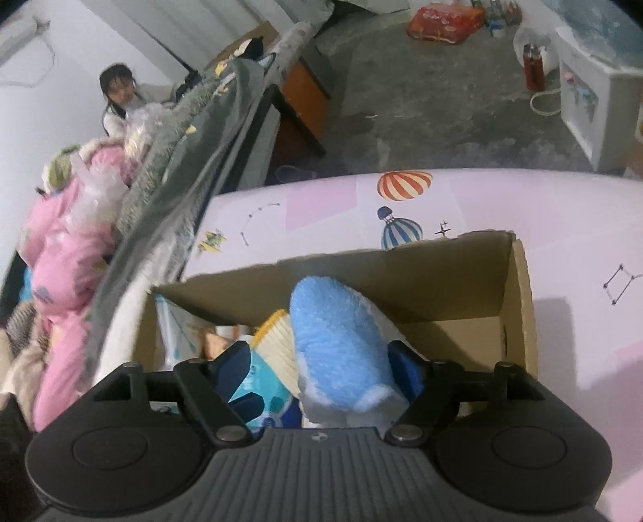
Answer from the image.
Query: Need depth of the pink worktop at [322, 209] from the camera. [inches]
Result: About 12.9 in.
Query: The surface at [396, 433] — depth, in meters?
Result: The surface at [396, 433] sits about 0.056 m away.
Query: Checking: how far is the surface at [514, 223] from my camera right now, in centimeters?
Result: Depth: 21.2 cm.
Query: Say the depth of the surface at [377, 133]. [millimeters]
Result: 1039 mm, roughly.
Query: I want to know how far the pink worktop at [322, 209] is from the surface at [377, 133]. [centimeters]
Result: Approximately 87.6 cm.
